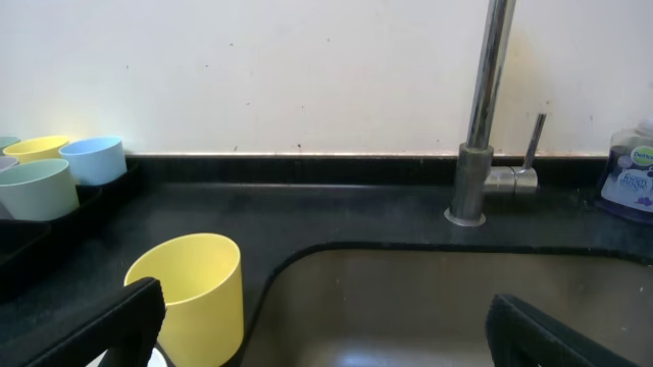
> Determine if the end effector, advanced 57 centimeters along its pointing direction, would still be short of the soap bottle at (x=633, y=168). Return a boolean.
False
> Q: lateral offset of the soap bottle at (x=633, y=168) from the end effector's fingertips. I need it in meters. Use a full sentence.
For the fingers to line up with the soap bottle at (x=633, y=168), the hand should shift 0.302 meters right.
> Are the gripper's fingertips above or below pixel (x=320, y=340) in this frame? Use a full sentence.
The gripper's fingertips appear above pixel (x=320, y=340) in the frame.
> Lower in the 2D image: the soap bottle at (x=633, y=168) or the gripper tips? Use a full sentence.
The gripper tips are lower in the 2D image.
